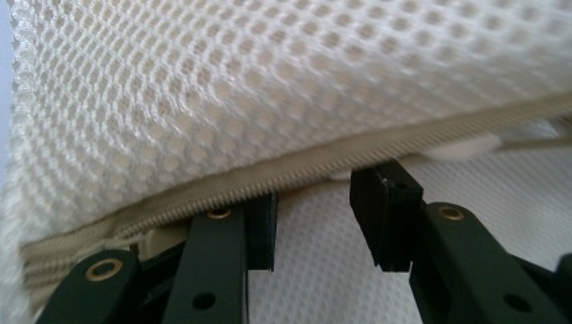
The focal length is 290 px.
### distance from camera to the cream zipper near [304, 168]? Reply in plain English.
The estimated depth of the cream zipper near [304, 168] from the camera is 7.5 centimetres.

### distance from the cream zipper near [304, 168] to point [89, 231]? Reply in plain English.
distance from the cream zipper near [304, 168] to point [89, 231] is roughly 6.2 centimetres

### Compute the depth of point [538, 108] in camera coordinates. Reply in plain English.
The distance between the lens and point [538, 108] is 7.0 centimetres.

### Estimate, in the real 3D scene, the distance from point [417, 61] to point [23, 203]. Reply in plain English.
As the crow flies, point [417, 61] to point [23, 203] is 11.7 centimetres.

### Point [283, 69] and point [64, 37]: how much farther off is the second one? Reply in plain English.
Measured from the camera, point [64, 37] sits behind point [283, 69] by 2.1 centimetres.

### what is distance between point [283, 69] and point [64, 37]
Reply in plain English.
The straight-line distance between point [283, 69] and point [64, 37] is 7.8 centimetres.

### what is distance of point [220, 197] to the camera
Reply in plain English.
The camera depth at point [220, 197] is 7.6 centimetres.

